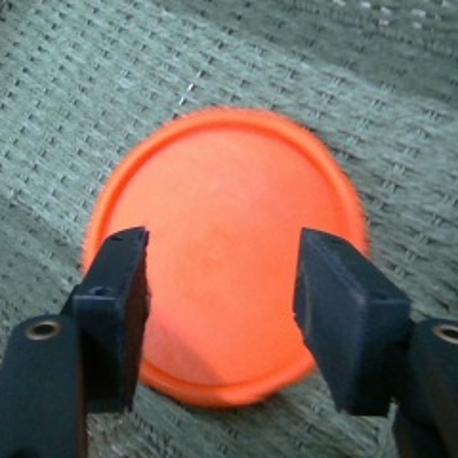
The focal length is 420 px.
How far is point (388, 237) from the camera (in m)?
0.20
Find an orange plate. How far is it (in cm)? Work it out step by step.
Position in the image: (233, 180)
Endpoints: (168, 124), (296, 380)
Size in the image = sqrt((296 - 168)^2 + (380 - 124)^2) = 286 px
True size ≈ 14.8 cm
Depth = focal length * true size / size in the image = 420 * 14.8 / 286 = 21.7 cm
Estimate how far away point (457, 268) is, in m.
0.19
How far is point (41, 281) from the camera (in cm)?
26.4
